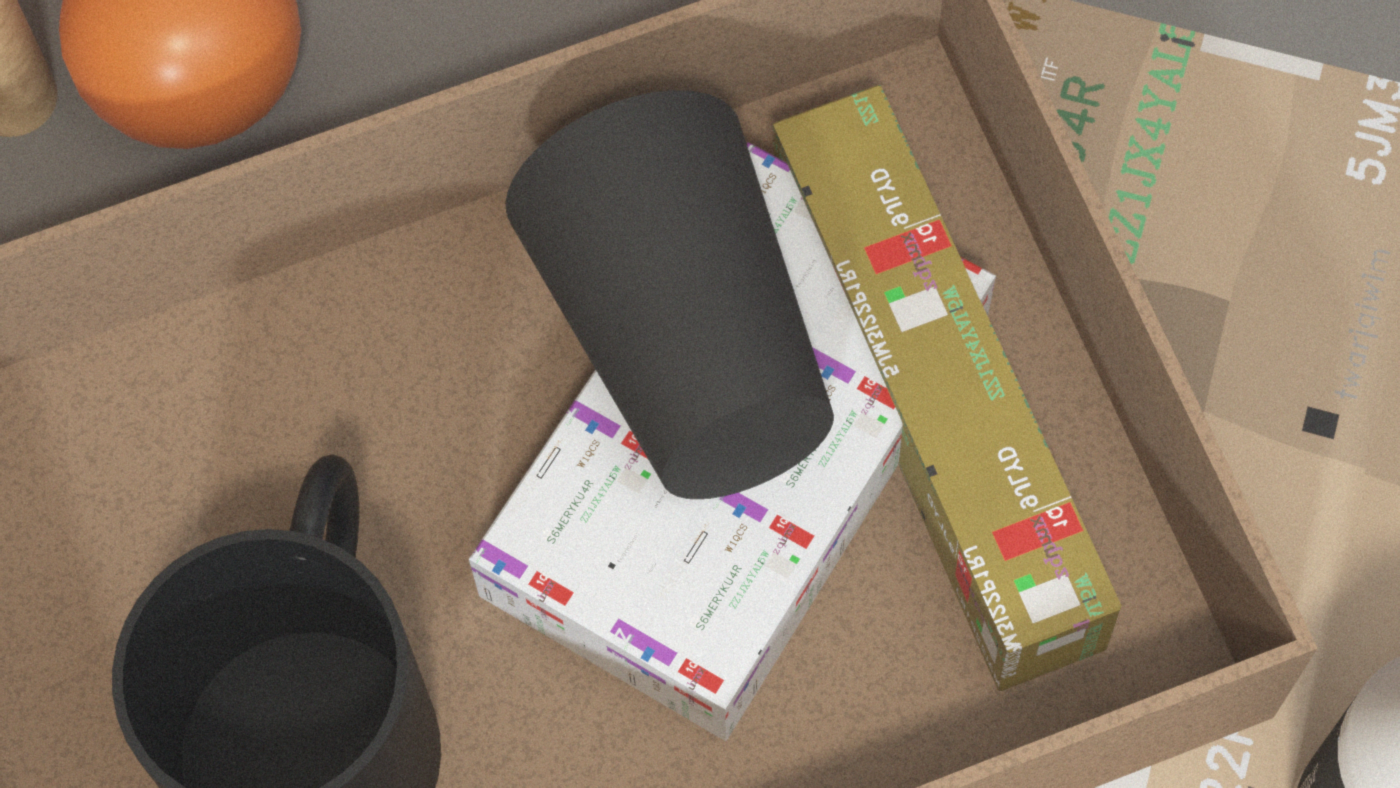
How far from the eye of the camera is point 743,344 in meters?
0.844

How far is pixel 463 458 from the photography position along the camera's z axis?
3.056 feet

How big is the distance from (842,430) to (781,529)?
0.037 metres

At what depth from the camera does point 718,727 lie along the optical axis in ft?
2.903

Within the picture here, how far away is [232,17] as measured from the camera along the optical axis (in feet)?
3.024

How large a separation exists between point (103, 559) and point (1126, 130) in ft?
1.192

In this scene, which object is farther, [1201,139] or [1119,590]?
[1201,139]

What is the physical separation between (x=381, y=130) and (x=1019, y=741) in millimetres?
272

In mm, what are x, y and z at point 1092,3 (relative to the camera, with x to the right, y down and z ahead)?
(134, -133, 992)

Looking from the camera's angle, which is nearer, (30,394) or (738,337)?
(738,337)

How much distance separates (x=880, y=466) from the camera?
89.5 centimetres

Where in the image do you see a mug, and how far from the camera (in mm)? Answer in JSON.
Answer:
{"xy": [276, 661], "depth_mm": 903}

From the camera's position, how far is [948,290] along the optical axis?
2.956 ft

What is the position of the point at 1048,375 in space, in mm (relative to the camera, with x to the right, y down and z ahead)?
(112, -6, 939)

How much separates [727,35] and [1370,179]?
0.221m

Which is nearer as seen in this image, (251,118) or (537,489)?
(537,489)

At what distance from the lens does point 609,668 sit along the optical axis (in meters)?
0.899

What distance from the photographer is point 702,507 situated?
2.897 feet
